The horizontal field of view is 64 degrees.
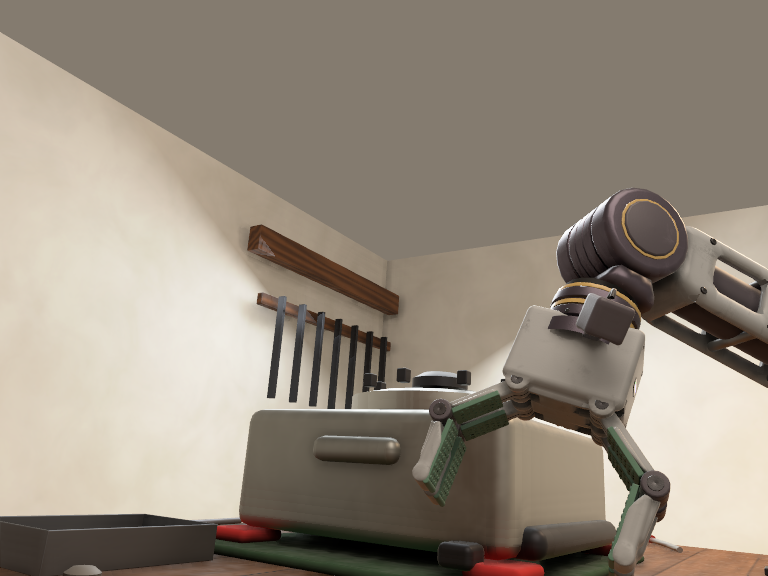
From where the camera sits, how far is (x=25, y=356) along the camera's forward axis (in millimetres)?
2162

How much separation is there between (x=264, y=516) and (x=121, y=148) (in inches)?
79.93

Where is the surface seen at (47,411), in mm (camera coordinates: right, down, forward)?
(-1200, 440, 2207)

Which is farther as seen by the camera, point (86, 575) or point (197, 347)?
point (197, 347)

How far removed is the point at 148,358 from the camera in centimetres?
258.3

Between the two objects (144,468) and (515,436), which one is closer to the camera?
(515,436)

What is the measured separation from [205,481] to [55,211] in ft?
4.30

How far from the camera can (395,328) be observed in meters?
4.09

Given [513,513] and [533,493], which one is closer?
[513,513]

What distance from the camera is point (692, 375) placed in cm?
306.8

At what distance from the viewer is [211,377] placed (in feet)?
9.38

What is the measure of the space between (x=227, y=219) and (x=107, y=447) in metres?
1.20

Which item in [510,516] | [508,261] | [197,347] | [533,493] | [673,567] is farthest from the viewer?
[508,261]

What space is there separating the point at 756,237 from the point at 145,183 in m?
2.92

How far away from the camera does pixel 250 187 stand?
320.6 centimetres

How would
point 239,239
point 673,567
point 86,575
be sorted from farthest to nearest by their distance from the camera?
1. point 239,239
2. point 673,567
3. point 86,575

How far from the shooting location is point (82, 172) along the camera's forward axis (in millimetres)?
2415

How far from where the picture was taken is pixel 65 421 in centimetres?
225.9

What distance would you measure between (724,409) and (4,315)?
3079 millimetres

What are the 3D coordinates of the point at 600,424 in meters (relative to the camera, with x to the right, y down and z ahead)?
(0.138, 0.087, 0.394)

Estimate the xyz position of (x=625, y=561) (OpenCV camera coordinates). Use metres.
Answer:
(0.131, 0.148, 0.336)

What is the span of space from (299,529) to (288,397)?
2.34m

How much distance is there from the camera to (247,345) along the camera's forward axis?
3.07m
